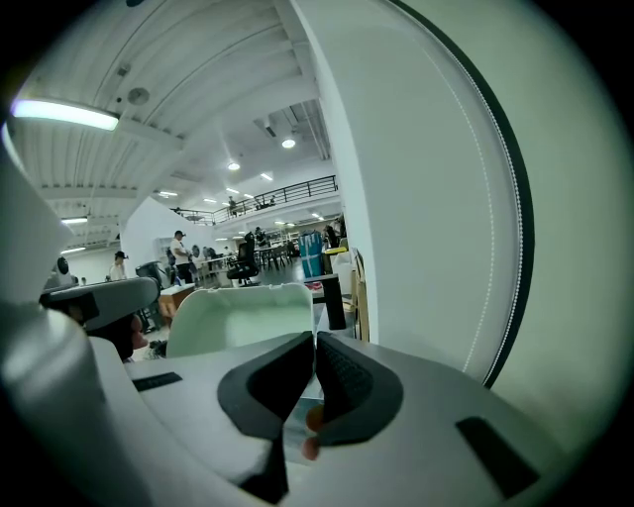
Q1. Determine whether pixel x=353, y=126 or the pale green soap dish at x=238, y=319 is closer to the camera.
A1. pixel x=353, y=126

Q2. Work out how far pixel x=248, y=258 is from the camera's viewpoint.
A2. 251.4 cm

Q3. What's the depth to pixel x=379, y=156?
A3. 13.1 cm

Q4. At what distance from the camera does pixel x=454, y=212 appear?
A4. 12.2 cm

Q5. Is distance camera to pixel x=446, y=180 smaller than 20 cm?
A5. yes

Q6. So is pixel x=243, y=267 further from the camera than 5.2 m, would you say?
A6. no

